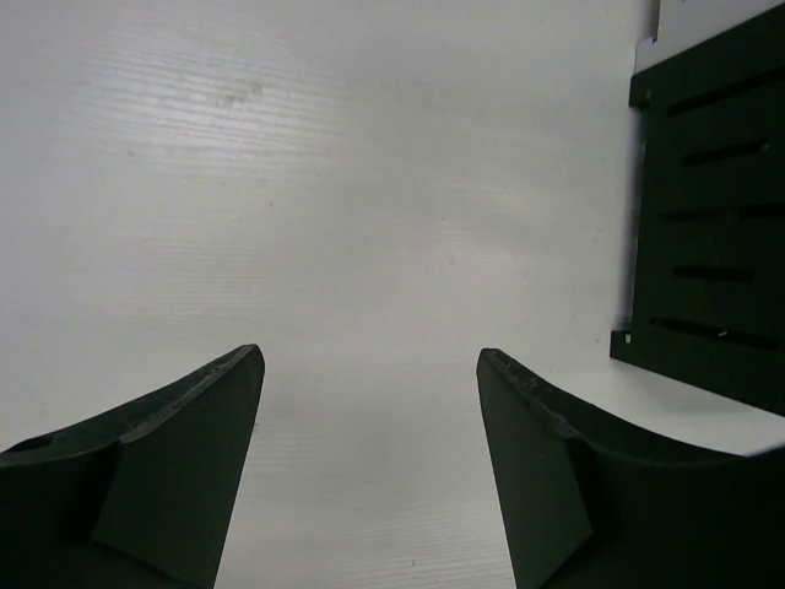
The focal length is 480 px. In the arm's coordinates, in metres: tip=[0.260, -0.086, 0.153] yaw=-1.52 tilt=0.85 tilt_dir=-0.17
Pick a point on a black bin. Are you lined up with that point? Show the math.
Black bin: at (712, 221)
Where the gripper would land, going straight down: (320, 316)
Gap right in the picture: about 0.194 m
Gap up in the picture: about 0.053 m
Picture right, in the arm's axes = (cos(yaw), sin(yaw)) = (cos(-1.52), sin(-1.52)) = (0.051, -0.999)
Picture up, in the arm's axes = (-sin(yaw), cos(yaw)) = (0.999, 0.051)
Move = gap right * picture right + gap up * picture up = 0.194 * (0.051, -0.999) + 0.053 * (0.999, 0.051) = (0.063, -0.191) m
Target = tip + move = (0.260, -0.086) + (0.063, -0.191) = (0.323, -0.277) m
Length of the move = sqrt(0.063^2 + (-0.191)^2) = 0.201 m
Lined up (within 0.02 m)? 0.201 >= 0.02, so no
